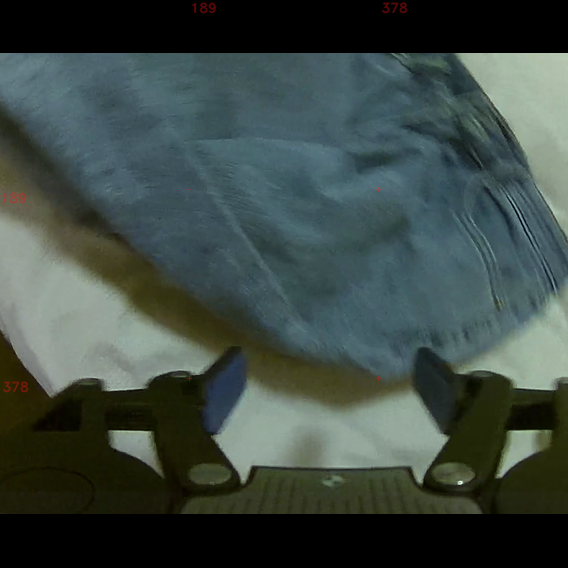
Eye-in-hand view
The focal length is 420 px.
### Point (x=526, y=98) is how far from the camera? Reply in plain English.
That's 13.1 in.

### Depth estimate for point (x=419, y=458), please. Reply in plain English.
Roughly 9.7 in.

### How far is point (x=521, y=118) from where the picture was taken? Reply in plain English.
Its depth is about 12.9 in.

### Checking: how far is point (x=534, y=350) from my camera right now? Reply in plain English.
It's about 10.9 in away.

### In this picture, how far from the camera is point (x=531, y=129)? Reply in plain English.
About 12.8 in from the camera.

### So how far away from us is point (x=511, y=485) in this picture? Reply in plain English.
About 2.0 in.

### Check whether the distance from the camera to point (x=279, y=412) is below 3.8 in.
no

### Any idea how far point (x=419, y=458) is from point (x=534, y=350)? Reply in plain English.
Close to 5.0 in.

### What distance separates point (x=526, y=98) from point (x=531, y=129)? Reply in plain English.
The distance is about 1.6 in.

